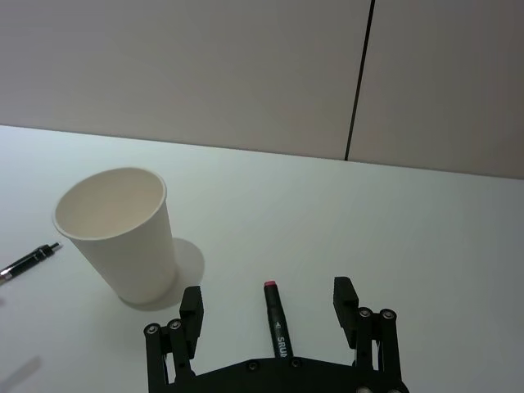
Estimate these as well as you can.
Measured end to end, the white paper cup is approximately 4.8 inches.
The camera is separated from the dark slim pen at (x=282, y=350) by 10.4 inches.
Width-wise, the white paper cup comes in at 3.2 inches.
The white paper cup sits 11.8 inches from the camera.
